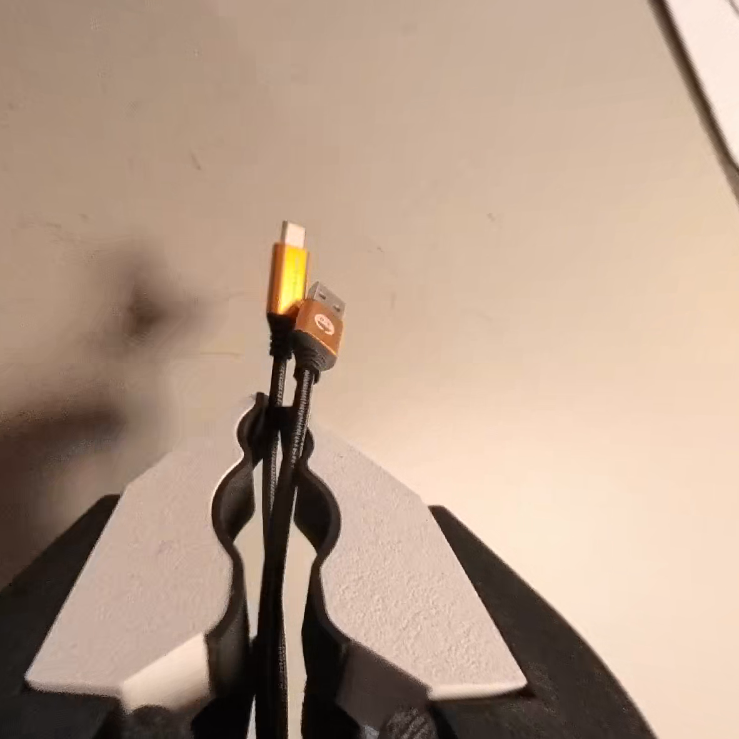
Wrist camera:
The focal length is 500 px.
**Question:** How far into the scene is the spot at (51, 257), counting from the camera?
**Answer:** 171 millimetres

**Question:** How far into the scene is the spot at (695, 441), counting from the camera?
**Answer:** 280 millimetres

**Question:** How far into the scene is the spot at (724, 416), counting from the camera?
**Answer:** 292 millimetres

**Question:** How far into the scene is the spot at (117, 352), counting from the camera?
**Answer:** 172 millimetres

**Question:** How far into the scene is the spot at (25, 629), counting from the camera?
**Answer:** 58 millimetres

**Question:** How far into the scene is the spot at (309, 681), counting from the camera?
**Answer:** 169 millimetres

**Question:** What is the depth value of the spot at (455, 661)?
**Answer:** 66 millimetres

